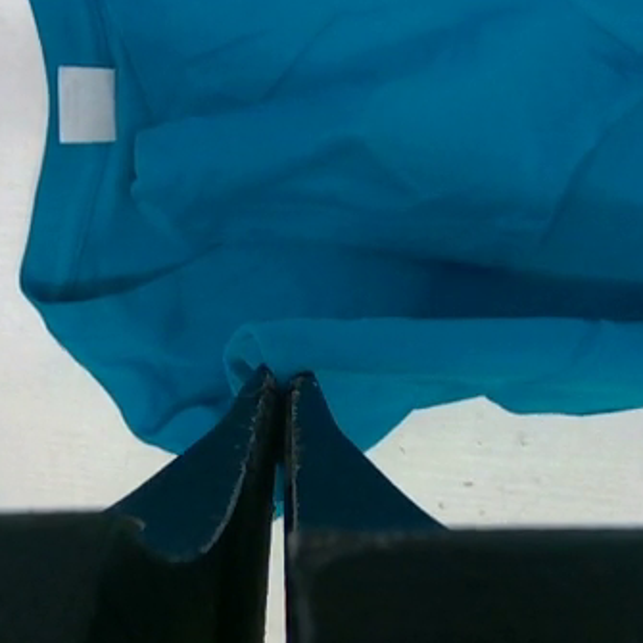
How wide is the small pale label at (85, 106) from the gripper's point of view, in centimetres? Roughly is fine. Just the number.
2

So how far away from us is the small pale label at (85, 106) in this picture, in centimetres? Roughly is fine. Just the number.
26

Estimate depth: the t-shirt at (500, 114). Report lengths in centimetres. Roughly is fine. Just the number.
25

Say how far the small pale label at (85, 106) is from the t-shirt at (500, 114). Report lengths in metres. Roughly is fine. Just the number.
0.14

